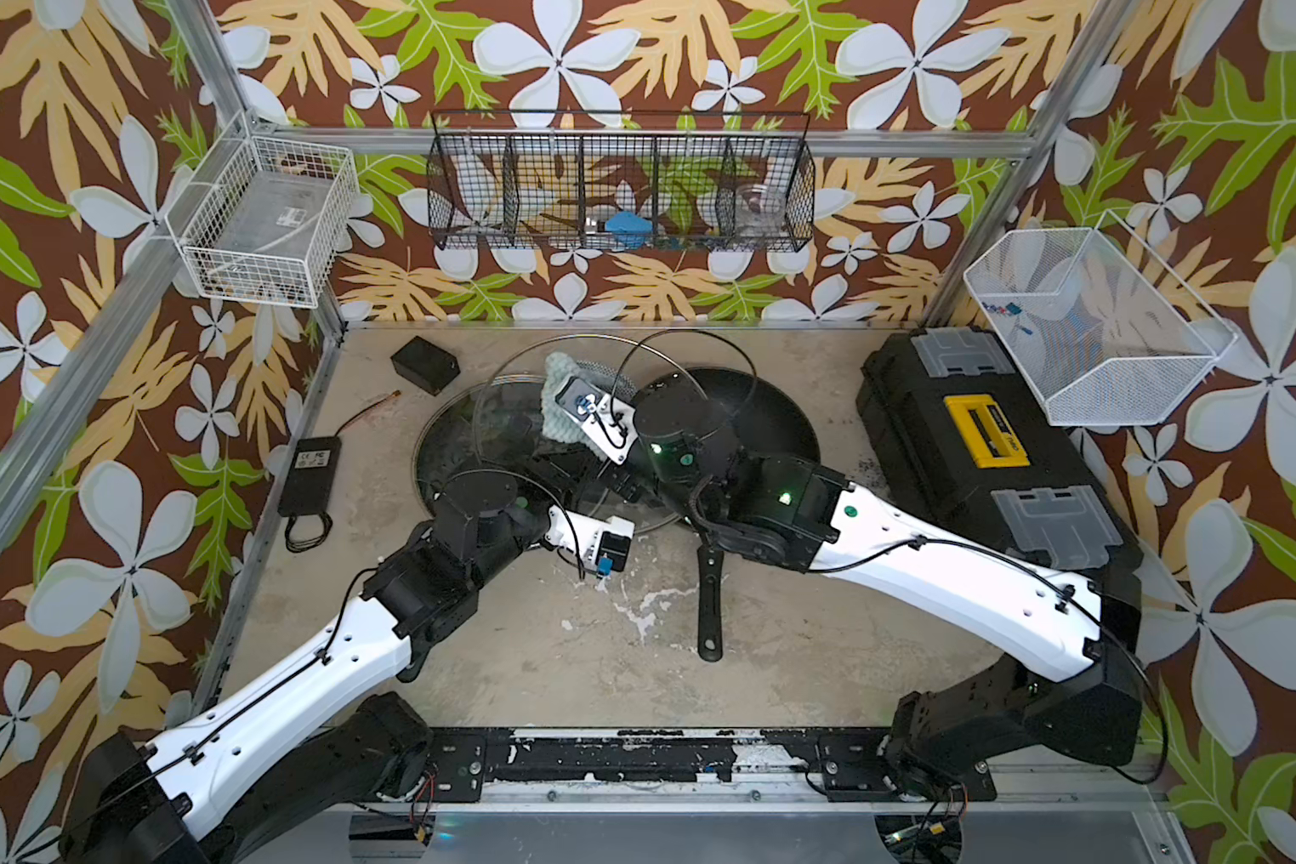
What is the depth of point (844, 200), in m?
1.05
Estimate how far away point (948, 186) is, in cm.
103.7
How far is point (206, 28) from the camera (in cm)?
82.2
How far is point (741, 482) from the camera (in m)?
0.51
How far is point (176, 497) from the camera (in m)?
0.81
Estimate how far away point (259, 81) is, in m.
0.90
